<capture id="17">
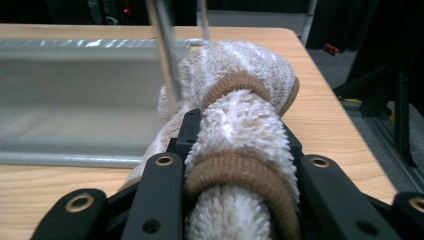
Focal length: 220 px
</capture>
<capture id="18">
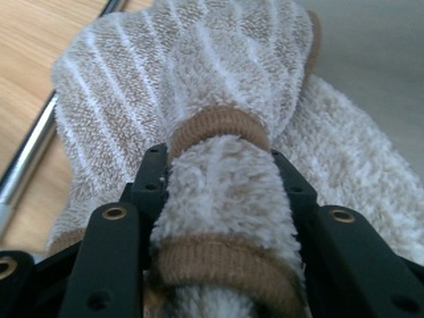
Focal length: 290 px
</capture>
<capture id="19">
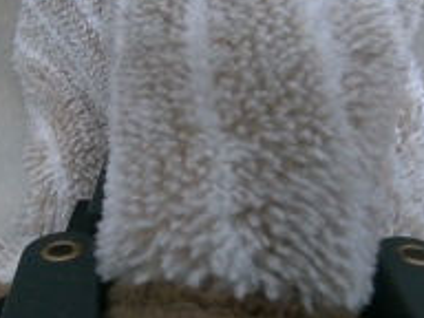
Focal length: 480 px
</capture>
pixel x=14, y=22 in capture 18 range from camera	19cm
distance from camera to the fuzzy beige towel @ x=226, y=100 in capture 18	9cm
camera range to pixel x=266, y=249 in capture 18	6cm
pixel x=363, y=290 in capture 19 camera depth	7cm
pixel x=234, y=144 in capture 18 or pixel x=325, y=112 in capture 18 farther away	Pixel x=325, y=112 in capture 18
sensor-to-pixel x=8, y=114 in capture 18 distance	14cm
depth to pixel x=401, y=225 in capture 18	10cm
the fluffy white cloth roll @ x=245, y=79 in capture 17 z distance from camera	9cm
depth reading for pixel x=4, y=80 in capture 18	16cm
